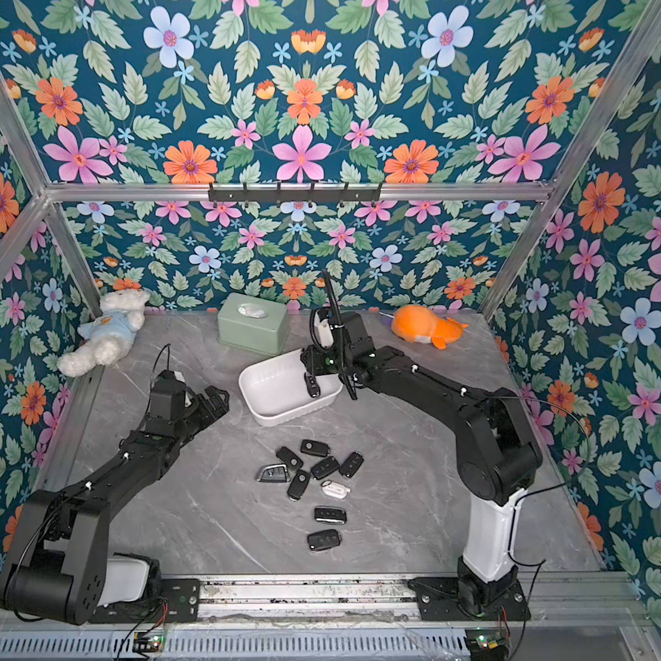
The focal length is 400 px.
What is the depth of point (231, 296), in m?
1.15
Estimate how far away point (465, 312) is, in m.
1.27
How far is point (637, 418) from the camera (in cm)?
76.7
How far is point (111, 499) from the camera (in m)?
0.50
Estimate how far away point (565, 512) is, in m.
0.86
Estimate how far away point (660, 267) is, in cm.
71.2
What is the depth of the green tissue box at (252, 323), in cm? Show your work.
Physical size ≈ 19.7 cm
Edges: (217, 317), (288, 329)
Apparent size = √((288 − 217)² + (329 − 317)²) = 72 px
Distance from the camera = focal length × physical size / apparent size = 400 × 19.7 / 72 = 109.4 cm
